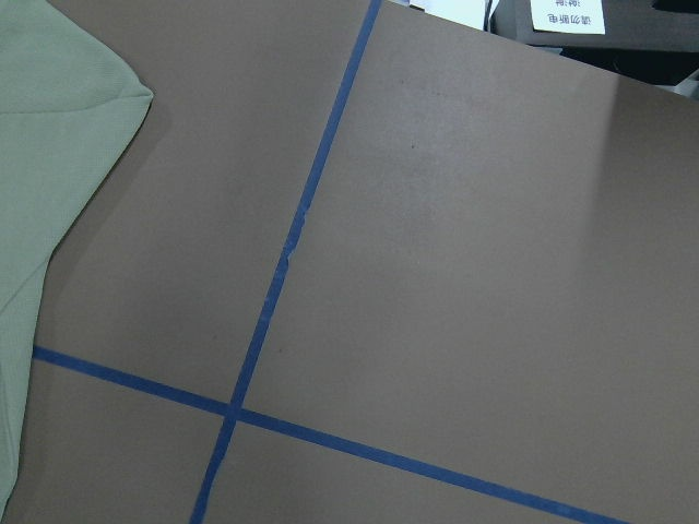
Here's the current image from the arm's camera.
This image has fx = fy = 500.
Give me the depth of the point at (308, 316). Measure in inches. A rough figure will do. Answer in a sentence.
Measured from the camera, the point at (308, 316) is 17 inches away.

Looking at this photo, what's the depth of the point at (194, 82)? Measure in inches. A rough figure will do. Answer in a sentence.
Along the camera's viewing axis, the point at (194, 82) is 18 inches out.

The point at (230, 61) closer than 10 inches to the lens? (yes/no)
no

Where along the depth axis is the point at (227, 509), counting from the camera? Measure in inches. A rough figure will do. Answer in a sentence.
The point at (227, 509) lies at roughly 15 inches from the camera.

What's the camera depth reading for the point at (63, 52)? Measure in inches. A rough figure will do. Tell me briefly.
The point at (63, 52) is at a depth of 18 inches.

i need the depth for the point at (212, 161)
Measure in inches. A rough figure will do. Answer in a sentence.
The photo places the point at (212, 161) at a depth of 17 inches.

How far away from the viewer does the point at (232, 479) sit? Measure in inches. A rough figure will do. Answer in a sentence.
By my estimate, the point at (232, 479) is 16 inches from the camera.

